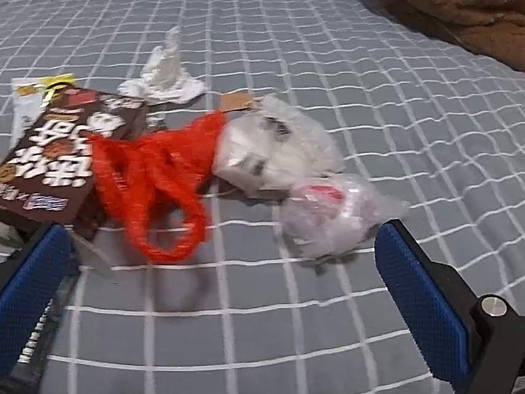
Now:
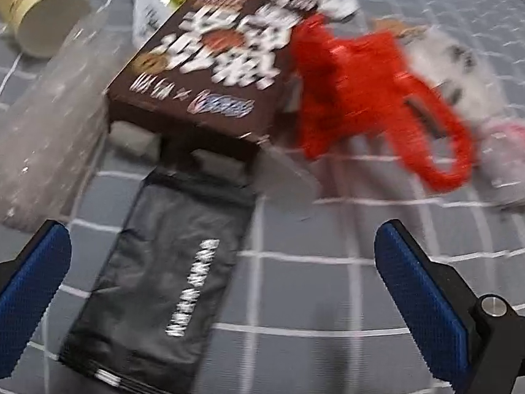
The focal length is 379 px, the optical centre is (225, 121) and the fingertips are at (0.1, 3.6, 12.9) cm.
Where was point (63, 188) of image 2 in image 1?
out of view
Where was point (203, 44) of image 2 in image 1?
[43, 154]
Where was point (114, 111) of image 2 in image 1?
out of view
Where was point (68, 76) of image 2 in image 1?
out of view
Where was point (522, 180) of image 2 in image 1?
[323, 237]
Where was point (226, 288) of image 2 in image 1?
[56, 331]
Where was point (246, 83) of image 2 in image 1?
[66, 183]
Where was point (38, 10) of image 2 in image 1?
out of view
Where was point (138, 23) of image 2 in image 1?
[15, 131]
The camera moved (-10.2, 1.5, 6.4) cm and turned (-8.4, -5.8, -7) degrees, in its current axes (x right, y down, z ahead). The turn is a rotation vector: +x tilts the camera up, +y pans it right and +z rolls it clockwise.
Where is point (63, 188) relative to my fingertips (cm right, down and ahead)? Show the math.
In image 1: out of view, so can't triangulate
Depth ≈ 17.8 cm
Right of the camera ≈ -8.2 cm
Down from the camera ≈ 3.4 cm
Offset = (right, down, depth) - fingertips = (-8.2, 3.4, 17.8) - (0.1, 3.6, 12.9) = (-8.3, -0.2, 4.9) cm
If I closed now, would that point be between the fingertips? no
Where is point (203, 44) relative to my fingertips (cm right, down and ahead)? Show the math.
In image 1: (43, 154)
Lens distortion: too large to triangulate
Depth ≈ 22.3 cm
Right of the camera = (x - centre x) × depth / focal length = (203 - 225) × 22.3 / 379 = -1.3 cm
Down from the camera = (y - centre y) × depth / focal length = (44 - 121) × 22.3 / 379 = -4.5 cm
Offset = (right, down, depth) - fingertips = (-1.3, -4.5, 22.3) - (0.1, 3.6, 12.9) = (-1.4, -8.1, 9.4) cm
If I closed now, would that point be between the fingertips? no
